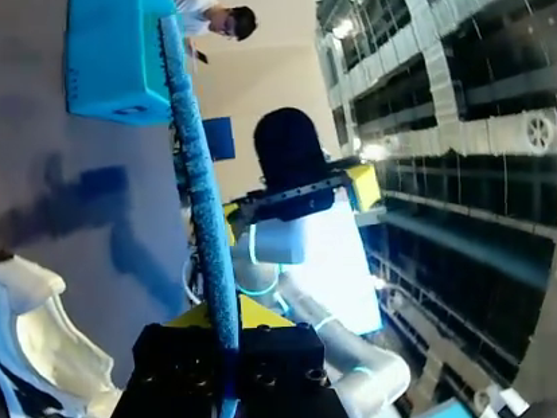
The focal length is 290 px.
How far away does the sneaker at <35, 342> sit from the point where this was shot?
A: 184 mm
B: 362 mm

A

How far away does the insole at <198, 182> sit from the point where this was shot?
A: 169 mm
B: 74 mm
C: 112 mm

B

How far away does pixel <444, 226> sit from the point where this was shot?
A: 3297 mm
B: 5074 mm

B

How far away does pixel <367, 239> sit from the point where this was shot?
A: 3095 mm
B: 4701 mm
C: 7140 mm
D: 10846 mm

C

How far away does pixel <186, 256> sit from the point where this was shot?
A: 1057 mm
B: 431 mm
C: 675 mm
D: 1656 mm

A

